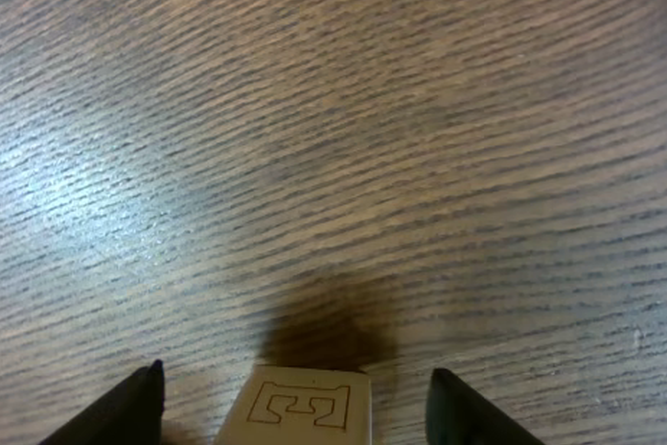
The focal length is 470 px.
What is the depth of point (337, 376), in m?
0.112
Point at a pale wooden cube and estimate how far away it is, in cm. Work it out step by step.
Pixel: (294, 434)
Edge pixels: (225, 422), (370, 422)
Size in pixels = 370 - 225 = 145 px
Real size ≈ 3.0 cm
Depth = focal length · real size / size in pixels = 470 · 3.0 / 145 = 9.7 cm
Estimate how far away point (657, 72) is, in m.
0.090
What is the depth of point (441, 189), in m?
0.101
